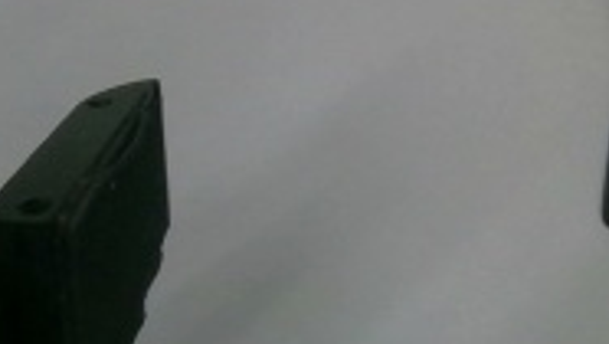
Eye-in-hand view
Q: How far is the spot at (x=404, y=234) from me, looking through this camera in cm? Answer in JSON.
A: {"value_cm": 15.9}
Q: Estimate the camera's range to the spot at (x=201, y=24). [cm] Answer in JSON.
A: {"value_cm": 17.6}
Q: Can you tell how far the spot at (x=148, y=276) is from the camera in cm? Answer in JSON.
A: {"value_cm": 9.5}
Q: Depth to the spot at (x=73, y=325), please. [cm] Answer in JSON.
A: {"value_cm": 7.2}
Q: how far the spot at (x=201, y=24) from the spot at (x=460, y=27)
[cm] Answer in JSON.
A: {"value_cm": 6.8}
